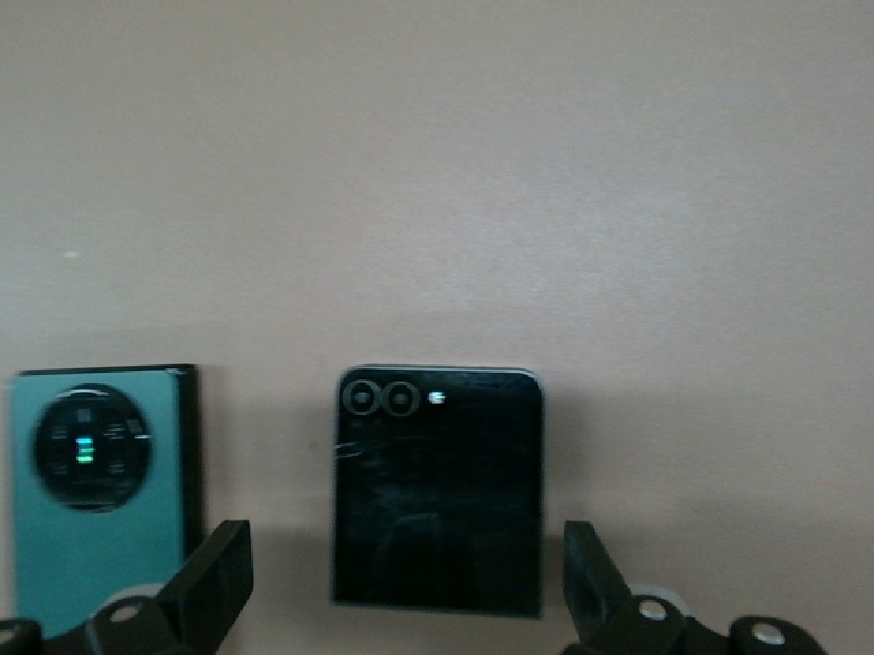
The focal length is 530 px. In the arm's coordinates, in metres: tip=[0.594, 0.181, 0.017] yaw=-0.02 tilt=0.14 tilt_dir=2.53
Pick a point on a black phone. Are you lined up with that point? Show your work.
Black phone: pixel (439, 493)
Spot straight below the gripper: (415, 517)
Gap right in the picture ≈ 0.008 m
Gap up in the picture ≈ 0.008 m
Picture right, in the arm's axes = (cos(yaw), sin(yaw)) = (cos(-0.02), sin(-0.02)) = (1.000, -0.020)
Picture up, in the arm's axes = (-sin(yaw), cos(yaw)) = (0.020, 1.000)
Move = gap right × picture right + gap up × picture up = 0.008 × (1.000, -0.020) + 0.008 × (0.020, 1.000) = (0.008, 0.008) m
Target = tip + move = (0.594, 0.181) + (0.008, 0.008) = (0.602, 0.189) m
Length of the move = √(0.008² + 0.008²) = 0.011 m
Lined up (within 0.02 m)? 0.011 < 0.02, so yes
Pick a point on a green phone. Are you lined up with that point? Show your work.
Green phone: pixel (94, 478)
Spot straight below the gripper: (415, 517)
Gap right in the picture ≈ -0.119 m
Gap up in the picture ≈ 0.011 m
Picture right, in the arm's axes = (cos(yaw), sin(yaw)) = (cos(-0.02), sin(-0.02)) = (1.000, -0.020)
Picture up, in the arm's axes = (-sin(yaw), cos(yaw)) = (0.020, 1.000)
Move = gap right × picture right + gap up × picture up = -0.119 × (1.000, -0.020) + 0.011 × (0.020, 1.000) = (-0.119, 0.013) m
Target = tip + move = (0.594, 0.181) + (-0.119, 0.013) = (0.475, 0.194) m
Length of the move = √((-0.119)² + 0.013²) = 0.120 m
Lined up (within 0.02 m)? 0.120 ≥ 0.02, so no
